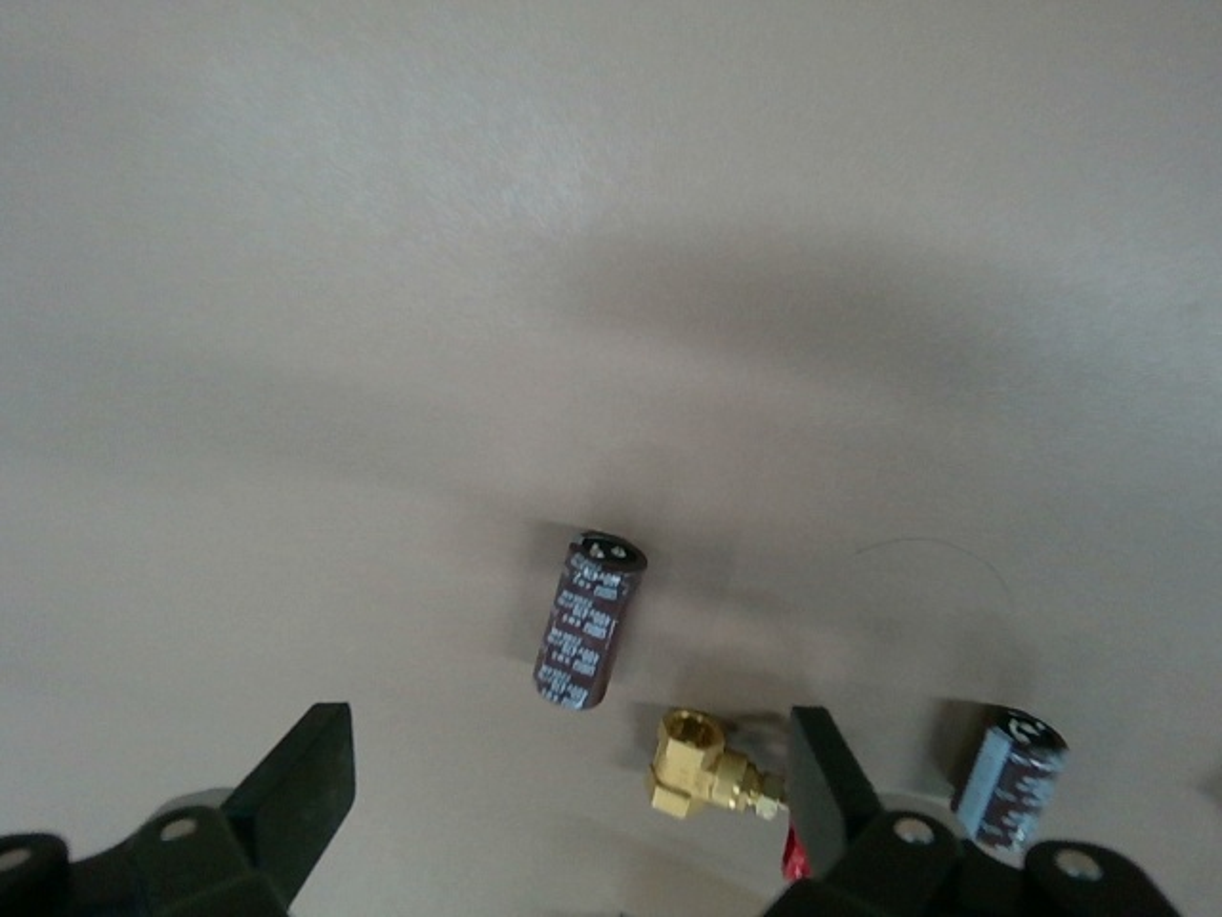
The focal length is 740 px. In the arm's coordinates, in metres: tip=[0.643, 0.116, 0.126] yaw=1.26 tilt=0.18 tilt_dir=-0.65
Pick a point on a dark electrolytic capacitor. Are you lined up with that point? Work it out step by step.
Dark electrolytic capacitor: at (604, 568)
Where the gripper would land: (604, 572)
Offset right in the image ≈ 0.000 m
Offset up in the image ≈ 0.001 m
Image right, in the arm's axes = (cos(yaw), sin(yaw)) = (cos(1.26), sin(1.26)) = (0.306, 0.952)
Image up, in the arm's axes = (-sin(yaw), cos(yaw)) = (-0.952, 0.306)
Move = offset right × image right + offset up × image up = 0.000 × (0.306, 0.952) + 0.001 × (-0.952, 0.306) = (-0.001, 0.000) m
Target = tip + move = (0.643, 0.116) + (-0.001, 0.000) = (0.642, 0.116) m
Distance to move = √((-0.001)² + 0.000²) = 0.001 m
Lined up (within 0.02 m)? 0.001 < 0.02, so yes
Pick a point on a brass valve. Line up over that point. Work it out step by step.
Brass valve: at (697, 772)
Where the gripper would land: (604, 572)
Offset right in the image ≈ 0.034 m
Offset up in the image ≈ -0.088 m
Image right, in the arm's axes = (cos(yaw), sin(yaw)) = (cos(1.26), sin(1.26)) = (0.306, 0.952)
Image up, in the arm's axes = (-sin(yaw), cos(yaw)) = (-0.952, 0.306)
Move = offset right × image right + offset up × image up = 0.034 × (0.306, 0.952) + (-0.088) × (-0.952, 0.306) = (0.094, 0.005) m
Target = tip + move = (0.643, 0.116) + (0.094, 0.005) = (0.737, 0.121) m
Distance to move = √(0.094² + 0.005²) = 0.094 m
Lined up to begin with (within 0.02 m)? 0.094 ≥ 0.02, so no
